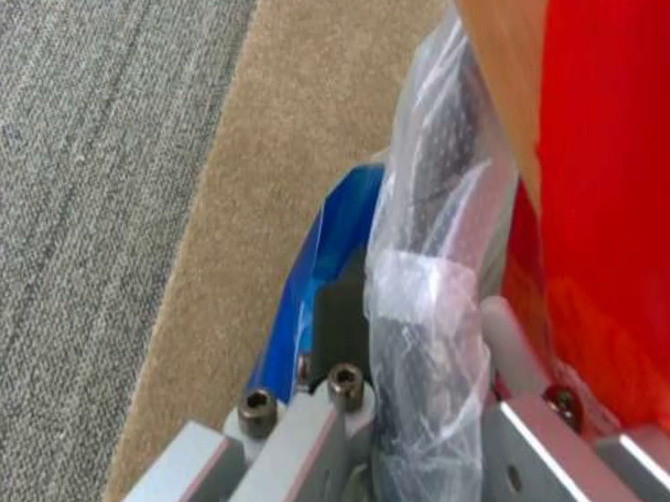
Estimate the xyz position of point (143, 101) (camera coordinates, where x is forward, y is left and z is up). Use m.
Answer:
(0.425, 0.183, 0.107)

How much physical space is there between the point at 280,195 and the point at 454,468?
1.151 ft

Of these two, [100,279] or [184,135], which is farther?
[184,135]

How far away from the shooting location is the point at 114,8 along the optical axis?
0.446m

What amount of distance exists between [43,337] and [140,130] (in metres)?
0.161

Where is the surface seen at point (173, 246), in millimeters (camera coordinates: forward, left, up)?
(393, 145, 2)

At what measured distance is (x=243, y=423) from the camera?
9.4 centimetres

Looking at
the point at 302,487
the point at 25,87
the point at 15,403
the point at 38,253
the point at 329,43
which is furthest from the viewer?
the point at 329,43

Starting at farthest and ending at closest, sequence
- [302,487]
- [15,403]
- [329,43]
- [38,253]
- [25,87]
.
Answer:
[329,43]
[25,87]
[38,253]
[15,403]
[302,487]

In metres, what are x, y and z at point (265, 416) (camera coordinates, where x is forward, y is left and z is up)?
(0.094, 0.015, -0.027)

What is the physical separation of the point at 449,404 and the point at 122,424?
1.064 feet

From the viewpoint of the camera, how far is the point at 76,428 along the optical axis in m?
0.335

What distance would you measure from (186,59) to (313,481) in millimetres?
437

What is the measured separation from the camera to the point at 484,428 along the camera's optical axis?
0.092 meters

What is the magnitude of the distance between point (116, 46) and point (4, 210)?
0.509 feet

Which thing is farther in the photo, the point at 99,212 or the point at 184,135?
the point at 184,135

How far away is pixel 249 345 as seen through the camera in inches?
14.88

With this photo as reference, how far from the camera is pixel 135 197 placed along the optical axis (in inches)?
15.62

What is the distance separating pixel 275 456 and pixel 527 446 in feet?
0.147

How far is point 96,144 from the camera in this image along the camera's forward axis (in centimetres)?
40.3

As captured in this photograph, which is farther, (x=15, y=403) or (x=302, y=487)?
(x=15, y=403)

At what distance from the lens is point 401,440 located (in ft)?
0.316

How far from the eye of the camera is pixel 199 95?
44.0 centimetres
